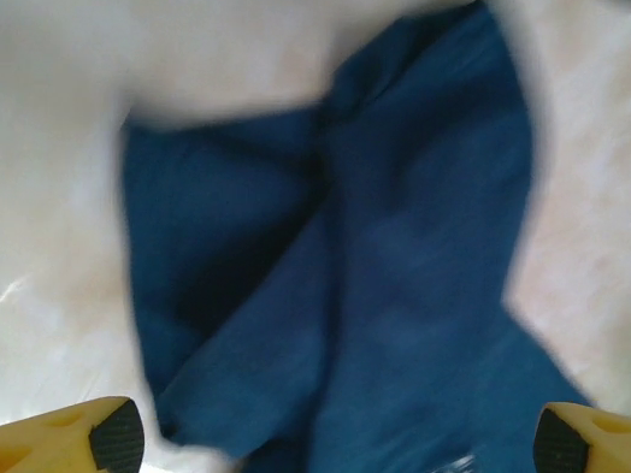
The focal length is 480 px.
<question>what depth is point 163,270 at</question>
<answer>Around 174 millimeters.</answer>
<question>Is the camera closer to point 452,13 than to point 608,400? Reply YES or NO.</question>
<answer>YES</answer>
<question>camera to point 75,235 distance pls</question>
<answer>Maybe 167 millimeters.</answer>
<question>Measure the straight-line distance from point 163,270 to point 266,349.</question>
<answer>approx 47 millimeters</answer>
<question>depth from camera for point 9,386</question>
<answer>Close to 165 millimeters.</answer>
<question>Say the depth of point 266,349.</question>
<answer>The camera is 173 millimeters from point 266,349.</answer>
